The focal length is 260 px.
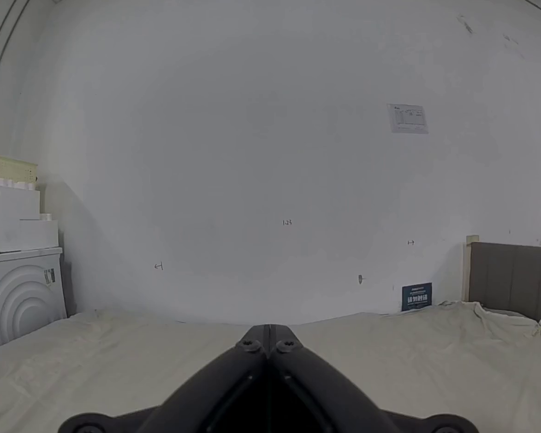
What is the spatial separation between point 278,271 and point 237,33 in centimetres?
130.6

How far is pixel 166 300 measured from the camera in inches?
47.25

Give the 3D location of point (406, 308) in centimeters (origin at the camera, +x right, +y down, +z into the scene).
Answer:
(67.8, 46.0, 114.7)

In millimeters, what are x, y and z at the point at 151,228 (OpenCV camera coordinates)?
(-592, 62, 1220)

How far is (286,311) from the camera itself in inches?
46.14

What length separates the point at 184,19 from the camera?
4.124 feet

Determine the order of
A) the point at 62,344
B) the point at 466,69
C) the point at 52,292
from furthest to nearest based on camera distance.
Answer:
1. the point at 466,69
2. the point at 52,292
3. the point at 62,344

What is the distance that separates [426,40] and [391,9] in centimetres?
30.3

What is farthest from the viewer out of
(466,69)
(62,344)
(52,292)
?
(466,69)

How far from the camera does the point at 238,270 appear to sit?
1192 mm

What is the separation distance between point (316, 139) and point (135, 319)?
1232 mm

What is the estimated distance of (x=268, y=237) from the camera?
1.19 metres

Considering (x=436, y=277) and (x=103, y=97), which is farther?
(x=103, y=97)

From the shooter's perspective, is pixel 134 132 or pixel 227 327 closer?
pixel 227 327

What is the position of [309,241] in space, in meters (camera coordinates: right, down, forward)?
(0.180, 0.115, 1.185)

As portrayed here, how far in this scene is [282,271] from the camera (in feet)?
3.88

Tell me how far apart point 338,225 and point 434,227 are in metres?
0.52

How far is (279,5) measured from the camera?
1.24 meters

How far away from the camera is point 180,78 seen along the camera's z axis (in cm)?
124.1

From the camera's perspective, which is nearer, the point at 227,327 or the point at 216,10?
the point at 227,327

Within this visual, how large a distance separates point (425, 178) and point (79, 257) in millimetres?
1945

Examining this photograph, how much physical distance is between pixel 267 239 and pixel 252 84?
30.94 inches

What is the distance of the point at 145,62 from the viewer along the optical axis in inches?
49.43
